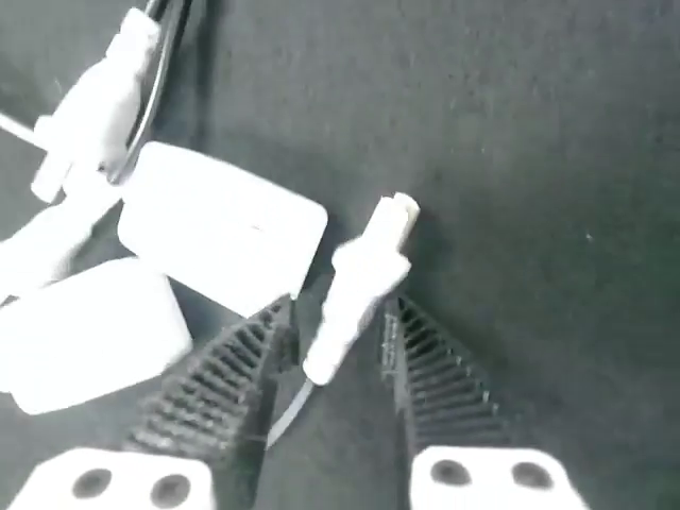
[request] how far away is the small white two-prong plug at <356, 276> from the camera in this shot
(in centimeters)
[reply] 11.7
[request] How far does the spot at <544, 130> lie from the point of view of this shot (centimeters)?
[reply] 12.0
[request] The spot at <281, 232> — depth (centimeters)?
[reply] 12.2
[request] Tell me the distance between the spot at <478, 141> and the small white two-prong plug at <356, 276>. (in centimeters)
[reply] 4.7
